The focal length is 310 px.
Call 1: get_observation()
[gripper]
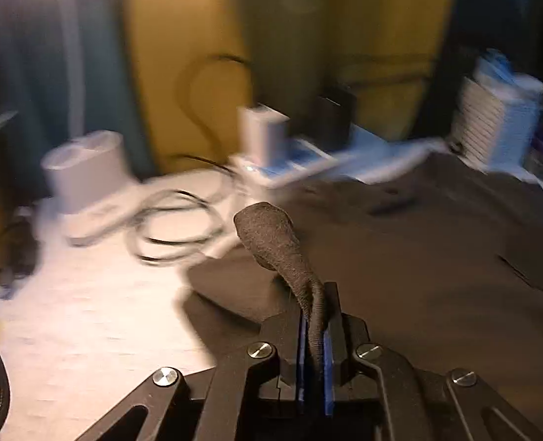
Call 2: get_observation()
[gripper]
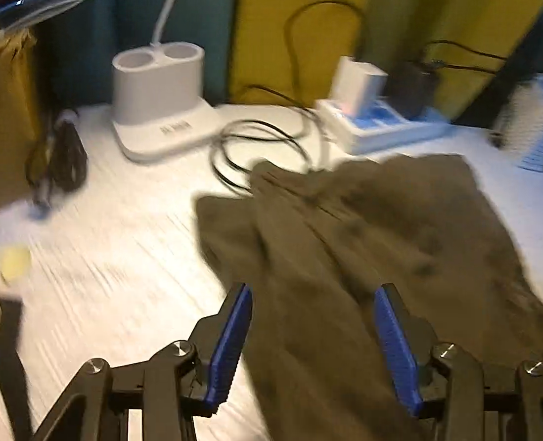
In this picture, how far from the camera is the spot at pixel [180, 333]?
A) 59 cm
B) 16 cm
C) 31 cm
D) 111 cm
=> B) 16 cm
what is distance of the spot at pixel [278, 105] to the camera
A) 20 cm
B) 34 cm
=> B) 34 cm
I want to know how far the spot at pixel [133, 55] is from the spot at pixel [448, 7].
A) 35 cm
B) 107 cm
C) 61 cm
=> A) 35 cm
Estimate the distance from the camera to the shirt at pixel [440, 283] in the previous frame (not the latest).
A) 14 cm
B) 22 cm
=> B) 22 cm
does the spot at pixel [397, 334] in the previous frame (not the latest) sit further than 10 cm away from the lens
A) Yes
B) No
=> A) Yes
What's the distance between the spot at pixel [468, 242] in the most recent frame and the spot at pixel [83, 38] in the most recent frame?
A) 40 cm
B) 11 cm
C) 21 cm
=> A) 40 cm
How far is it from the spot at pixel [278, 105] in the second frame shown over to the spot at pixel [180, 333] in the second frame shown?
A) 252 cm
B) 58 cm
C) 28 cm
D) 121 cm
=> C) 28 cm
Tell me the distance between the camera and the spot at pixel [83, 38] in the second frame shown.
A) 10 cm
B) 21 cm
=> B) 21 cm
